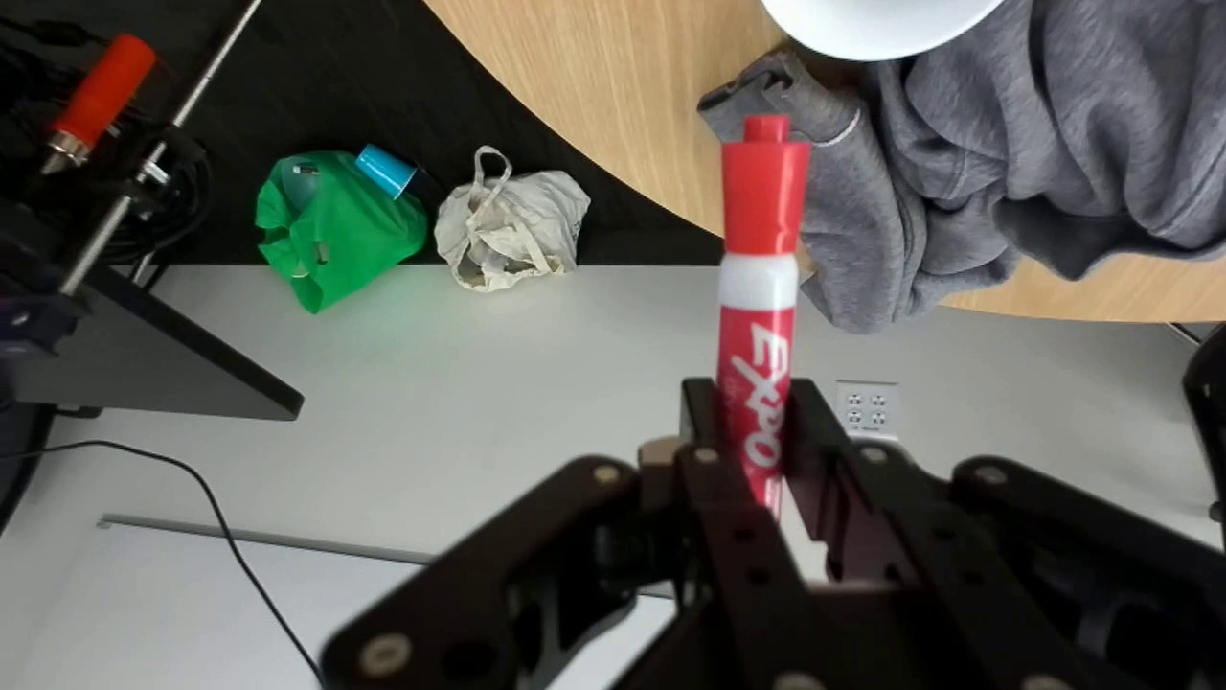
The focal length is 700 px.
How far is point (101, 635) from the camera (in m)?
1.539
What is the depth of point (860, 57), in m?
0.264
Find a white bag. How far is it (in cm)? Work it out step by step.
Position in the image: (509, 221)
Opposite edges: (442, 204), (575, 251)
Apparent span = sqrt((575 - 442)^2 + (251 - 204)^2) = 141 px
Actual span ≈ 32.2 cm
Depth = focal length * actual span / apparent span = 700 * 32.2 / 141 = 159.9 cm
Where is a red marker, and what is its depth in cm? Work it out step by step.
Position in the image: (763, 159)
Opposite edges: (720, 312), (792, 318)
Apparent span = sqrt((792 - 720)^2 + (318 - 312)^2) = 72 px
Actual span ≈ 1.5 cm
Depth = focal length * actual span / apparent span = 700 * 1.5 / 72 = 14.6 cm
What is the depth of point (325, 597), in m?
1.470
